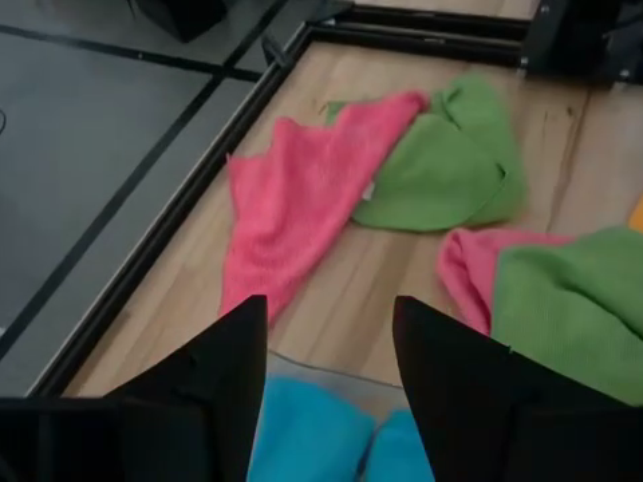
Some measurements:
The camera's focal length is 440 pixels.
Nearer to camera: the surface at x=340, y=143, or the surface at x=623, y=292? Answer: the surface at x=623, y=292
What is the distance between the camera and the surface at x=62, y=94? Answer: roughly 89 in
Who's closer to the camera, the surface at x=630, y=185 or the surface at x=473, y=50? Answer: the surface at x=630, y=185
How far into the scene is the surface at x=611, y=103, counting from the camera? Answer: roughly 20 in
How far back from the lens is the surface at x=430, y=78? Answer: roughly 23 in
